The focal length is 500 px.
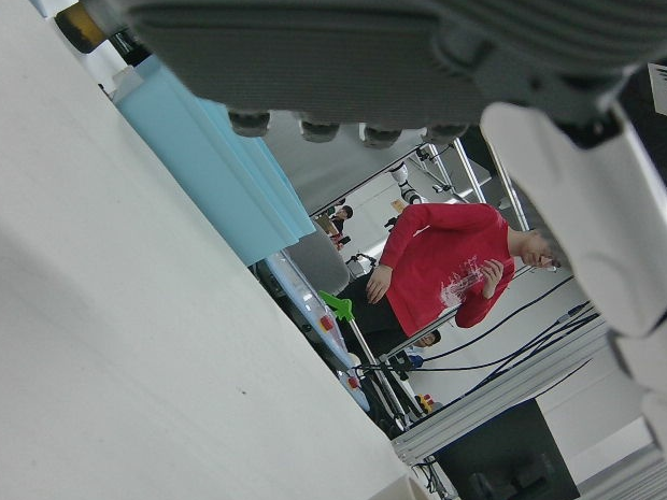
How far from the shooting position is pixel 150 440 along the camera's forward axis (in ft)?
0.86

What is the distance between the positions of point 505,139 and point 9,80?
1.269 ft

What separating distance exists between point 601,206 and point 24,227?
28.3 centimetres

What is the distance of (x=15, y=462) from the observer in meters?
0.18

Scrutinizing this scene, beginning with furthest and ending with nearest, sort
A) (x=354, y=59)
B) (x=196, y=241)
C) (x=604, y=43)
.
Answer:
(x=196, y=241), (x=354, y=59), (x=604, y=43)

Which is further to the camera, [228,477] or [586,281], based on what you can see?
[228,477]

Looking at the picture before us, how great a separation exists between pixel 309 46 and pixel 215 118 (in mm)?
546

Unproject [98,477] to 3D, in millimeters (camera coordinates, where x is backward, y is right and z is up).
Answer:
(-216, -102, -99)

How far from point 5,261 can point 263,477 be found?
225 millimetres

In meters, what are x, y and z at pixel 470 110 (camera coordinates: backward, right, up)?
(-0.093, 0.026, 0.026)

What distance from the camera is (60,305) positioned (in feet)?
0.85

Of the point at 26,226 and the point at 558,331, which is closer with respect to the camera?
the point at 26,226

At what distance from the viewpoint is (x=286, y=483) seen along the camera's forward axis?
390 millimetres

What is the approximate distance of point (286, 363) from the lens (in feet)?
1.87

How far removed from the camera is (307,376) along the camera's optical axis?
61.6 centimetres

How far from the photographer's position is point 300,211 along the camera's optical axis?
2.365ft

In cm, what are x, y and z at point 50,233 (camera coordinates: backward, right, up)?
(-28.8, -16.5, 0.9)

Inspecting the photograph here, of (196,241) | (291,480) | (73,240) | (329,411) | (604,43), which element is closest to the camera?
(604,43)

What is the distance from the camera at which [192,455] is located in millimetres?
291

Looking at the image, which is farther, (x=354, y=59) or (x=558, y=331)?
(x=558, y=331)

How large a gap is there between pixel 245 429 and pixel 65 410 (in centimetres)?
17.7

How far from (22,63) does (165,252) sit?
0.598ft

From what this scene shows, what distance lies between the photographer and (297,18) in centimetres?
7.7
